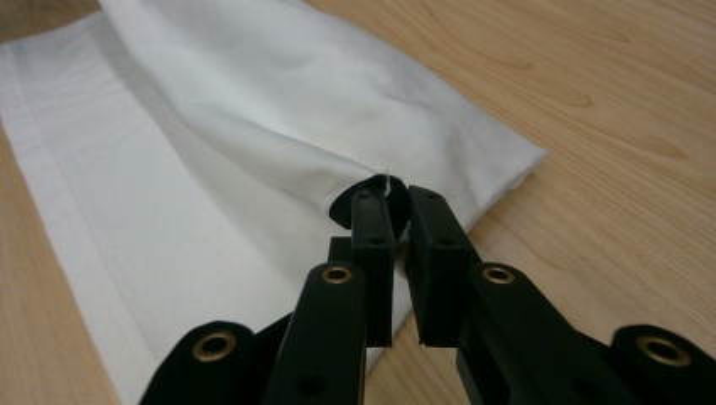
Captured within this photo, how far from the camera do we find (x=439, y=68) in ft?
0.76

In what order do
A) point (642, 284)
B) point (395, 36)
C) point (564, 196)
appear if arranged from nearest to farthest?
point (642, 284) < point (564, 196) < point (395, 36)

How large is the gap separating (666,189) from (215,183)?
0.22 meters

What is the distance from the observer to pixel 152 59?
0.20m

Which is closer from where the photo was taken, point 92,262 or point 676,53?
point 92,262

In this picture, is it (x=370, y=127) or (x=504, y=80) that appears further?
(x=504, y=80)

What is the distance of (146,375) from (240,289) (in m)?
0.05

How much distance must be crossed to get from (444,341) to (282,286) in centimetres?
10.0

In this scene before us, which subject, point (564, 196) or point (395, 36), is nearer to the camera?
point (564, 196)

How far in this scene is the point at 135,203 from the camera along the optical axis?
0.643ft

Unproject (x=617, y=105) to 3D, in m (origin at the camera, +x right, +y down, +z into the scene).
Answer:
(0.144, -0.054, 0.203)

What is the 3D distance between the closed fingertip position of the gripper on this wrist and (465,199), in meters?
0.05

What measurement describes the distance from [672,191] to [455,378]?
5.43 inches

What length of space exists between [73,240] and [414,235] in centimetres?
18.8

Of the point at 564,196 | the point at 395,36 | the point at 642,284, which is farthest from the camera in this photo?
the point at 395,36

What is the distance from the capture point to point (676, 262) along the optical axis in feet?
0.51

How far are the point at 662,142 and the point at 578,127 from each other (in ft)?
0.13

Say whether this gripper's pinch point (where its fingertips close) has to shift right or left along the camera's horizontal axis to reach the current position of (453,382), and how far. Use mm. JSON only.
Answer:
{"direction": "right", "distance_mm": 28}

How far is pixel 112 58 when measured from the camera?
0.27 meters

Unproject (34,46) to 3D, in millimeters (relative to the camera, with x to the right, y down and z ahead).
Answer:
(-254, -123, 287)

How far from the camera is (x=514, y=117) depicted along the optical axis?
0.20 m

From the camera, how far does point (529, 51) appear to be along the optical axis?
0.761 feet

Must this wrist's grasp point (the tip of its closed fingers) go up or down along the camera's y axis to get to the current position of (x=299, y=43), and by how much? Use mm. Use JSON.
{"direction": "up", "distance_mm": 85}

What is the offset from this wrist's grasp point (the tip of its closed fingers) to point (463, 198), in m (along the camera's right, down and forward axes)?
(0.034, -0.008, 0.037)

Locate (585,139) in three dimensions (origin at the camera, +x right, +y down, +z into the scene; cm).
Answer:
(12.0, -3.3, 19.3)

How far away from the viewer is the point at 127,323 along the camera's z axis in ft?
0.53

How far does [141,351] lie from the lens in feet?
0.51
